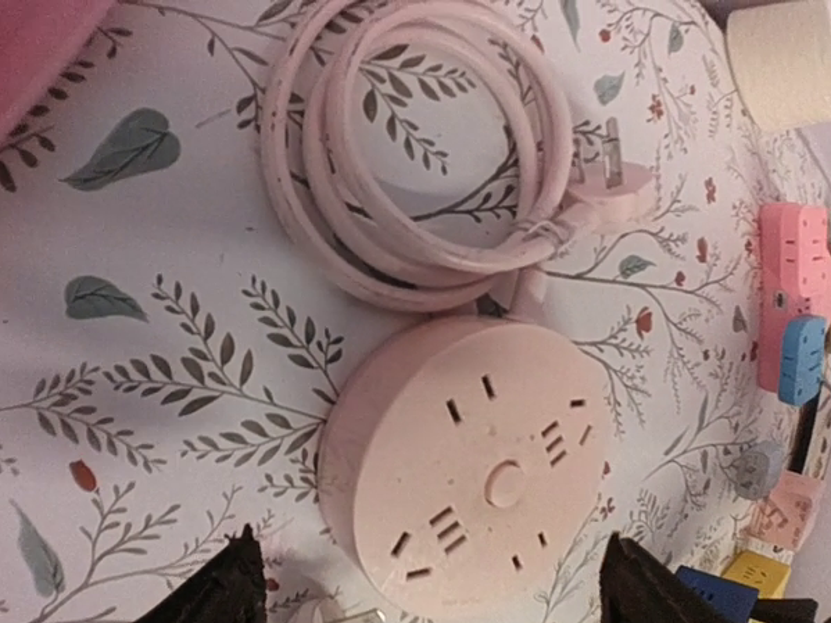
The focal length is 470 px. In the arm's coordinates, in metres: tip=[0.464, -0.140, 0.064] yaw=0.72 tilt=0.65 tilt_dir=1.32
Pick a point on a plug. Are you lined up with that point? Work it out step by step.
Plug: pixel (609, 197)
Going straight down, the gripper lands at: (378, 517)
Error right in the picture ~ 0.084 m
Error up in the picture ~ 0.090 m
Picture right, in the arm's axes = (cos(yaw), sin(yaw)) = (cos(0.72), sin(0.72)) = (0.752, 0.659)
Picture up, in the arm's axes = (-sin(yaw), cos(yaw)) = (-0.659, 0.752)
Move = error right * picture right + error up * picture up = 0.084 * (0.752, 0.659) + 0.090 * (-0.659, 0.752) = (0.004, 0.123) m
Goal = tip + move = (0.464, -0.140) + (0.004, 0.123) = (0.468, -0.017) m
Distance to move = sqrt(0.004**2 + 0.123**2) = 0.123 m
Lined up (within 0.02 m)? 0.123 >= 0.02, so no
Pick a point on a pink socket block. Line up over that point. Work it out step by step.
Pink socket block: pixel (801, 271)
Going straight down, the gripper lands at: (378, 517)
Error right in the picture ~ 0.301 m
Error up in the picture ~ 0.074 m
Picture right, in the arm's axes = (cos(yaw), sin(yaw)) = (cos(0.72), sin(0.72)) = (0.752, 0.659)
Picture up, in the arm's axes = (-sin(yaw), cos(yaw)) = (-0.659, 0.752)
Move = error right * picture right + error up * picture up = 0.301 * (0.752, 0.659) + 0.074 * (-0.659, 0.752) = (0.178, 0.254) m
Goal = tip + move = (0.464, -0.140) + (0.178, 0.254) = (0.642, 0.114) m
Distance to move = sqrt(0.178**2 + 0.254**2) = 0.310 m
Lined up to begin with (within 0.02 m)? 0.310 >= 0.02, so no
